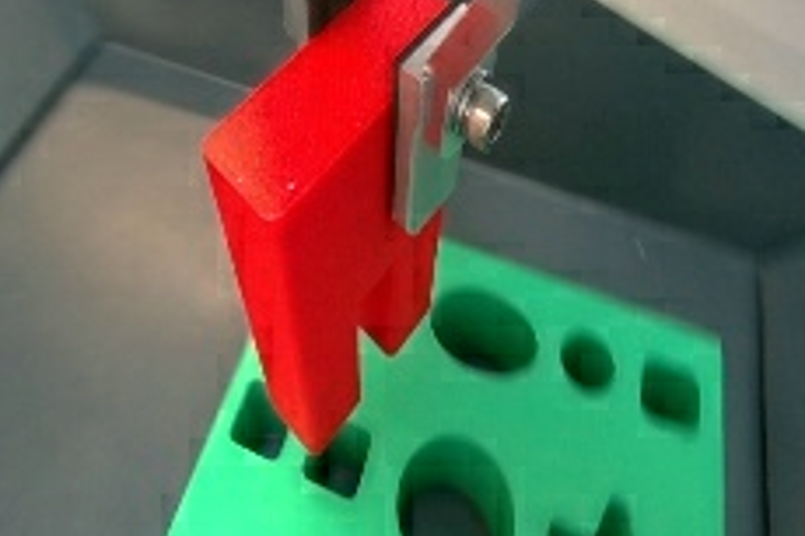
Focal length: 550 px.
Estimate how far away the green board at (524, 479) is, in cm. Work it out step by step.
Real span ≈ 24.3 cm
Endpoints: (194, 479), (722, 479)
Span in pixels = 722 - 194 = 528 px
Depth = focal length · real span / span in pixels = 550 · 24.3 / 528 = 25.3 cm
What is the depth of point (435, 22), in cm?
12.3
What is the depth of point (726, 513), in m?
0.288
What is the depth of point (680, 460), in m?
0.251
